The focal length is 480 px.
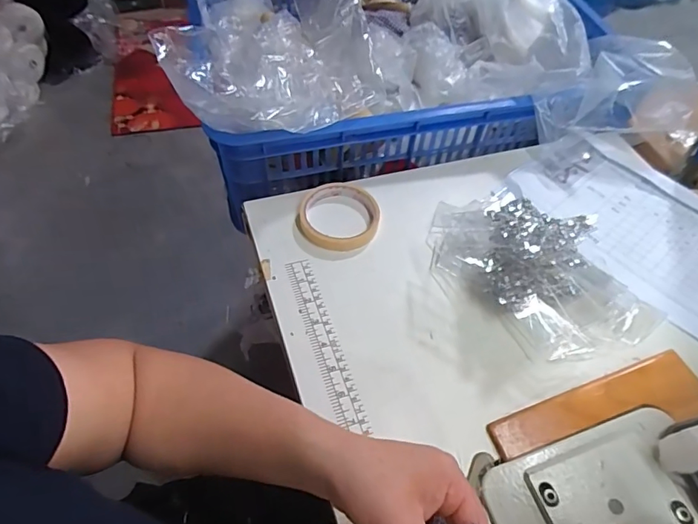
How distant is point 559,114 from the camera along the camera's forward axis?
2.013ft

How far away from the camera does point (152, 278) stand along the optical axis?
1.45 meters

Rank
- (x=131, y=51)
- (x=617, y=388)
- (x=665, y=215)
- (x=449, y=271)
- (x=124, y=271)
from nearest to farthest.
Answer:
(x=617, y=388) → (x=449, y=271) → (x=665, y=215) → (x=124, y=271) → (x=131, y=51)

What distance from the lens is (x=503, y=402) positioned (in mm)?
434

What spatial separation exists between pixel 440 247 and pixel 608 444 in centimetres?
23.8

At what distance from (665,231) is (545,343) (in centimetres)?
23.8

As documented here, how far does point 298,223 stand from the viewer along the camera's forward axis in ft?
1.78

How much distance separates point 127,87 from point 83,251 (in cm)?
72.0

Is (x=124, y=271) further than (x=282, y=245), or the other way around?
(x=124, y=271)

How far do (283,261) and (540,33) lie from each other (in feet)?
1.71

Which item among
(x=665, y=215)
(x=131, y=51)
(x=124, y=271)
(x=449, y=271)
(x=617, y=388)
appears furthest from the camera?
(x=131, y=51)

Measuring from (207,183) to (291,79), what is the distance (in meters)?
1.16

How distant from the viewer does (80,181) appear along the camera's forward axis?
5.065 feet

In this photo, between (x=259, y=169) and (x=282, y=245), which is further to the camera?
(x=259, y=169)

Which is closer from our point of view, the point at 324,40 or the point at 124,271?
the point at 324,40

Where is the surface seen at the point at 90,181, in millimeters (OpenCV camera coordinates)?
(-831, -258, 1556)

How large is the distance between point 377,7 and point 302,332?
0.57 metres

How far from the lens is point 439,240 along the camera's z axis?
52.7cm

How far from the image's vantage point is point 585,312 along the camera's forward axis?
48.4 cm

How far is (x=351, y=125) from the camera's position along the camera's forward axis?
0.56m

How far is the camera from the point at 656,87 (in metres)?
0.62

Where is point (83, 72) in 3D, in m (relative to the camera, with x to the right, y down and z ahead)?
(-1.001, -0.712, 1.822)

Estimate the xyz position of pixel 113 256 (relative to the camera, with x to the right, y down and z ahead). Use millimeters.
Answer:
(-709, -17, 1456)
